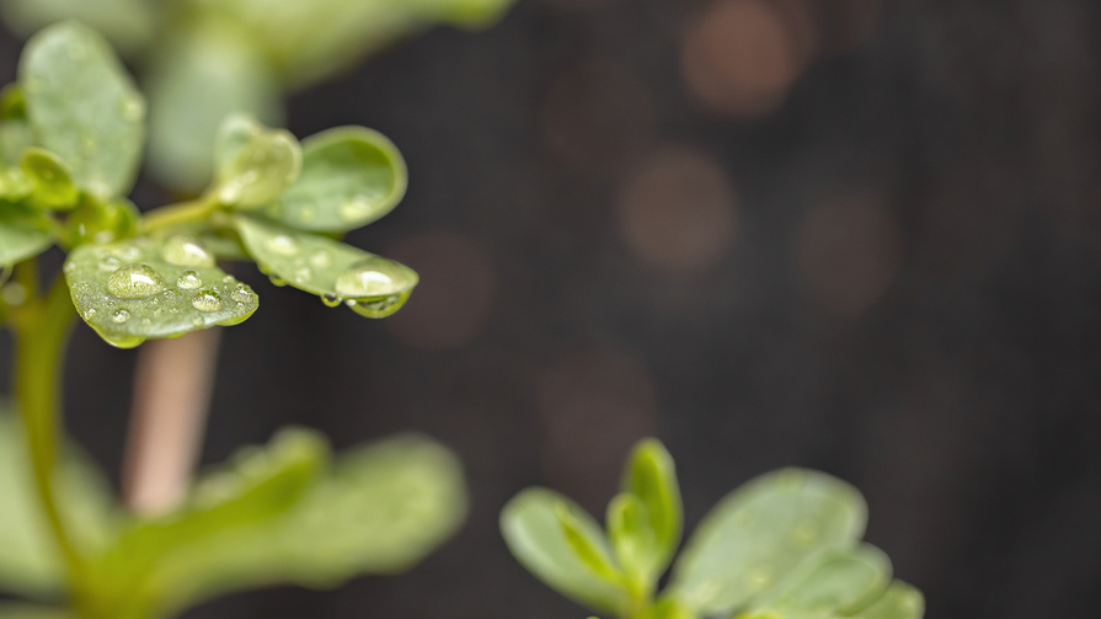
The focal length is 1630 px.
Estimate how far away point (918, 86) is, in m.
0.203
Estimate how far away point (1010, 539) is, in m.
0.212
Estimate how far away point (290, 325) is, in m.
0.215
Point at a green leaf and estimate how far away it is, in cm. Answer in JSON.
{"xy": [332, 526], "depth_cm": 12.5}
